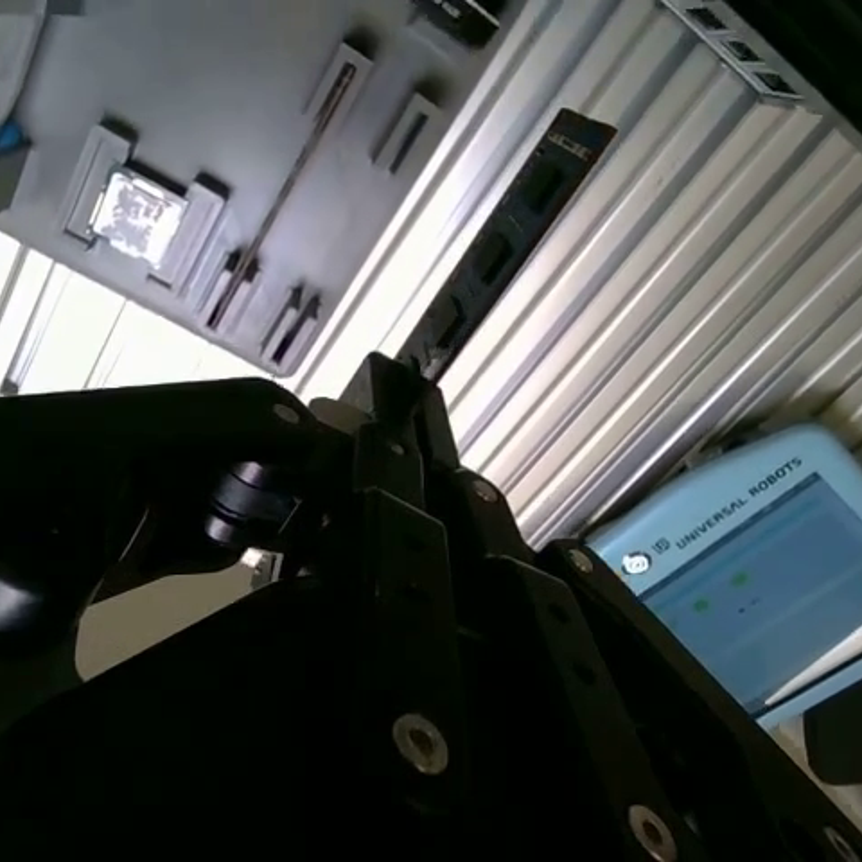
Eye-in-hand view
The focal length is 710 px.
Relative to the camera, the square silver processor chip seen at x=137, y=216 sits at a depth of 0.328 m.
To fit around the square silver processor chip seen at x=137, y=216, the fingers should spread 0.036 m.
